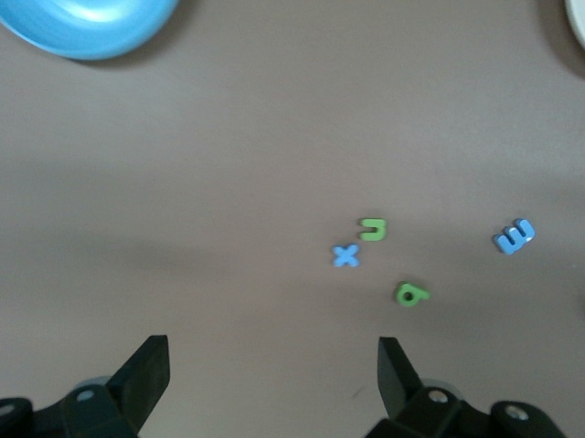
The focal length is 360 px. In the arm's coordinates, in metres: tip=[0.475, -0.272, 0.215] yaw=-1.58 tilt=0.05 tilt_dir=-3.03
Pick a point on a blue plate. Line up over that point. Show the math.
Blue plate: pixel (76, 29)
Where the gripper would land: (284, 252)
Gap right in the image ~ -0.193 m
Gap up in the image ~ 0.223 m
Image right, in the arm's axes = (cos(yaw), sin(yaw)) = (cos(-1.58), sin(-1.58)) = (-0.009, -1.000)
Image up, in the arm's axes = (-sin(yaw), cos(yaw)) = (1.000, -0.009)
Move = gap right * image right + gap up * image up = -0.193 * (-0.009, -1.000) + 0.223 * (1.000, -0.009) = (0.225, 0.191) m
Goal = tip + move = (0.475, -0.272) + (0.225, 0.191) = (0.700, -0.081) m
Length of the move = sqrt(0.225**2 + 0.191**2) = 0.295 m
Lined up before moving (within 0.02 m)? 0.295 >= 0.02, so no
